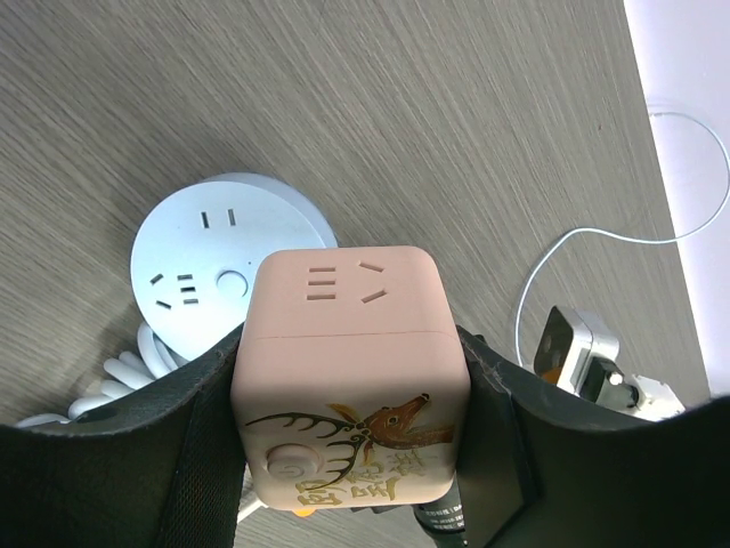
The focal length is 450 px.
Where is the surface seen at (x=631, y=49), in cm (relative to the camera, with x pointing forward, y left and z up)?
(44.7, -26.8, 22.9)

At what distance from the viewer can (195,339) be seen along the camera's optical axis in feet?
0.753

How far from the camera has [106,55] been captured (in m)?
0.207

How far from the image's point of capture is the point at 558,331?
0.231 metres

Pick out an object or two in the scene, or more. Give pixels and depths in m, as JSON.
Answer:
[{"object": "pink cube", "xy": [348, 331], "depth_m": 0.109}]

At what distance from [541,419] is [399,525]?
1.321 ft

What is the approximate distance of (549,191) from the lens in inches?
16.66

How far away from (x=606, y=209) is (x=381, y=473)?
0.474 m

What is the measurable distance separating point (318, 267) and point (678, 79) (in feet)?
1.629

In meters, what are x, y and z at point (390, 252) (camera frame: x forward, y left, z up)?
(0.139, -0.008, 0.007)

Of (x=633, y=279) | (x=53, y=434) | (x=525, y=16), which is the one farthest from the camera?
(x=633, y=279)

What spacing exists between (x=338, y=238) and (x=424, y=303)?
189mm

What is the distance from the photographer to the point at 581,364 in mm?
214

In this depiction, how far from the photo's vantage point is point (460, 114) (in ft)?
1.110

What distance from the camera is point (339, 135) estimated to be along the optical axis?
285 mm

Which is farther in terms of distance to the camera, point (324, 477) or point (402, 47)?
point (402, 47)

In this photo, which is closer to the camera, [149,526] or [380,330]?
[149,526]

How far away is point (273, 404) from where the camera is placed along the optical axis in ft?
0.319
